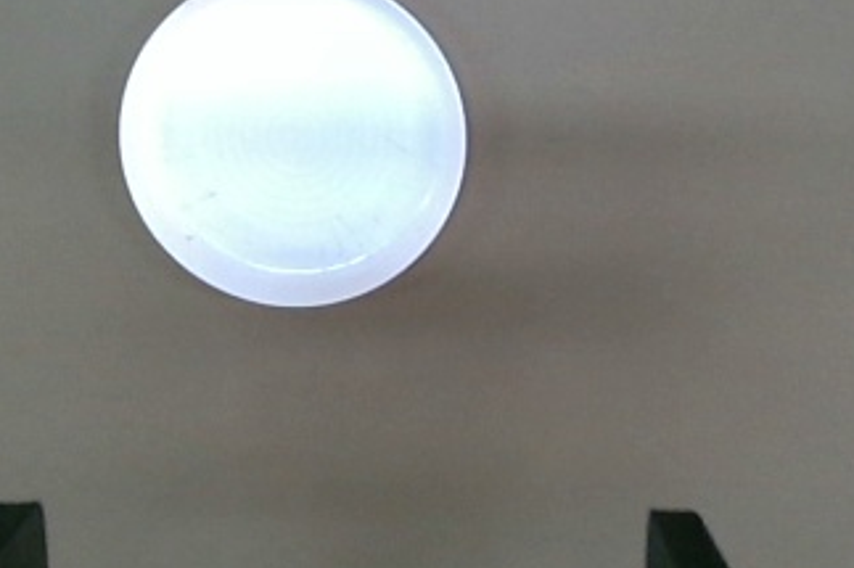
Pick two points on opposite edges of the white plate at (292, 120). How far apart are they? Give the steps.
True span ≈ 18.5 cm
Edge pixels: (120, 137), (464, 137)
Apparent span = 464 − 120 = 344 px
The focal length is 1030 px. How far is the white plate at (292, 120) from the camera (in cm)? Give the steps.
Depth = focal length × true span ÷ apparent span = 1030 × 18.5 ÷ 344 = 55.4 cm
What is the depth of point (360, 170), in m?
0.564
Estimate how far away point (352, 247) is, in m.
0.572
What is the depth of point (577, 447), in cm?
60.5
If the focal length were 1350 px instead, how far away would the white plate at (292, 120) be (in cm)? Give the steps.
Depth = focal length × true span ÷ apparent span = 1350 × 18.5 ÷ 344 = 72.6 cm
